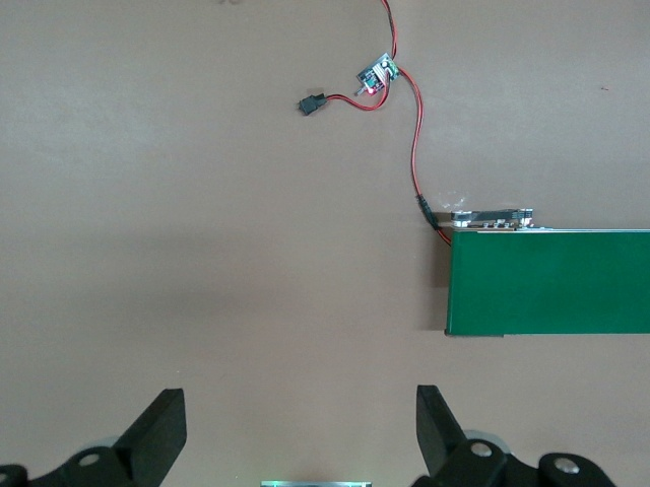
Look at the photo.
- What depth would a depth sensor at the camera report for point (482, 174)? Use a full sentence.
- The range from the camera to point (482, 174) is 58.1 cm.
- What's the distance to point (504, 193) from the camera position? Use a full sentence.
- From the lens, point (504, 193) is about 58.6 cm away.
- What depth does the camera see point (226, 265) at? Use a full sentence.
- Relative to the camera, point (226, 265) sits at a depth of 60.8 cm.
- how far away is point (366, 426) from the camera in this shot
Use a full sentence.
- From the viewpoint of this photo, point (366, 426) is 66.7 cm away.
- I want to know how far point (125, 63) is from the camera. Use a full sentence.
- From the viewpoint of this photo, point (125, 63) is 54.9 cm away.
